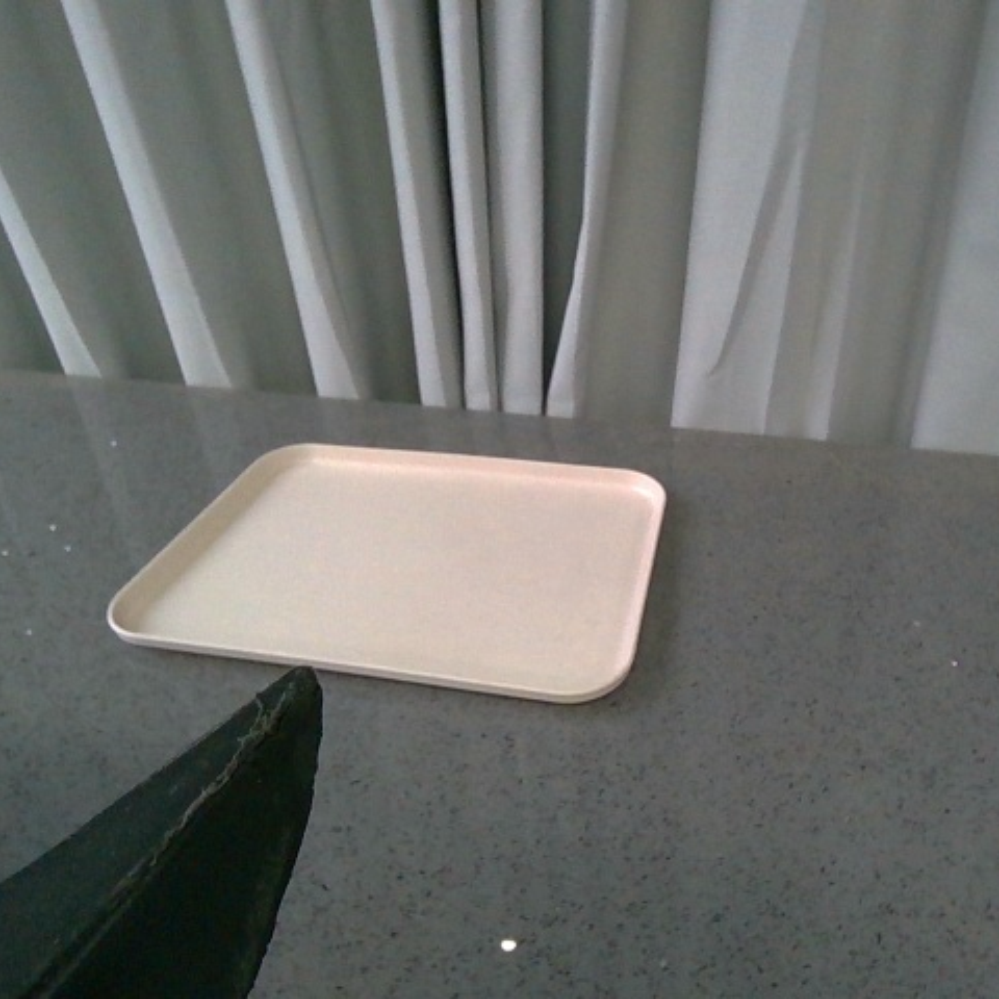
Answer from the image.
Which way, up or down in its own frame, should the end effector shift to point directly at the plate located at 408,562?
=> down
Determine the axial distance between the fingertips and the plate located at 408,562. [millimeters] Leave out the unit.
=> 366
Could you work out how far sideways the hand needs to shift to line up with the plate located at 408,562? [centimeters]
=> left by 13.0
